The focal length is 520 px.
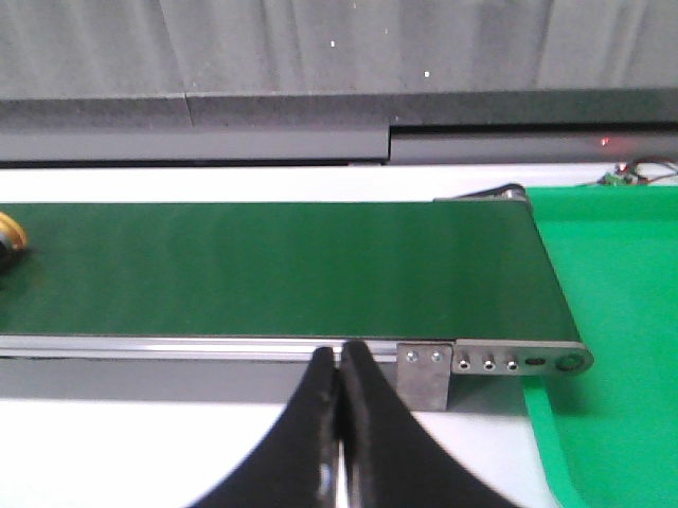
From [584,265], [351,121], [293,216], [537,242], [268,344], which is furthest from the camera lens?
[351,121]

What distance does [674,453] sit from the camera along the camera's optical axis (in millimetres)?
323

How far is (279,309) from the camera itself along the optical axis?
33.9 centimetres

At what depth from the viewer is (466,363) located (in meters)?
0.31

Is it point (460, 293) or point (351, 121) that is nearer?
point (460, 293)

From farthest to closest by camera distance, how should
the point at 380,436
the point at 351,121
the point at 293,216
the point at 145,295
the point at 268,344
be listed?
1. the point at 351,121
2. the point at 293,216
3. the point at 145,295
4. the point at 268,344
5. the point at 380,436

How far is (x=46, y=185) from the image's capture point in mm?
606

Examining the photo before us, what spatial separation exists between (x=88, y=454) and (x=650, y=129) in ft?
2.02

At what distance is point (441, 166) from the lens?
60.8 cm

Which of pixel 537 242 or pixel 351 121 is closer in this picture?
pixel 537 242

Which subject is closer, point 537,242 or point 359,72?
point 537,242

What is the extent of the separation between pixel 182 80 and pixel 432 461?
0.59 meters

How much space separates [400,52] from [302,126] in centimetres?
16.5

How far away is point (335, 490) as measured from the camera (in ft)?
0.21

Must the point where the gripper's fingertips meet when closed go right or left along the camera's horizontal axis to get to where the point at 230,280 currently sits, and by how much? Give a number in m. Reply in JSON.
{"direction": "left", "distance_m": 0.076}

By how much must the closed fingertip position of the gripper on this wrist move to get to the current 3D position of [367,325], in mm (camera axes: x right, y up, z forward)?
(17, -20, 209)

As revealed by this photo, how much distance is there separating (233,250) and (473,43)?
1.432ft

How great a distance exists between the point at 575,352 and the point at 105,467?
0.981 feet

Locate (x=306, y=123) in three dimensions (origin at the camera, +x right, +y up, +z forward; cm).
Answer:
(-3.2, 13.0, 57.0)

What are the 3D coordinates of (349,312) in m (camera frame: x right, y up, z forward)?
(0.009, -0.046, 0.335)

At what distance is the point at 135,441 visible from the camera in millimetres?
348

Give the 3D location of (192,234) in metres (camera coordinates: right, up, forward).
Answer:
(-0.112, 0.006, 0.406)

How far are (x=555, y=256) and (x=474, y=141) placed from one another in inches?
7.18

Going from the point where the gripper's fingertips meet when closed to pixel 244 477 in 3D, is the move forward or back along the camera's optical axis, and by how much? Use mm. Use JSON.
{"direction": "back", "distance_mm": 49}

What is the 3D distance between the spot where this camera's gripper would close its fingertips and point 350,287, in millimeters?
237

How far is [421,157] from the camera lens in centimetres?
60.8

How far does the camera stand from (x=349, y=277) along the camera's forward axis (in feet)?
1.18
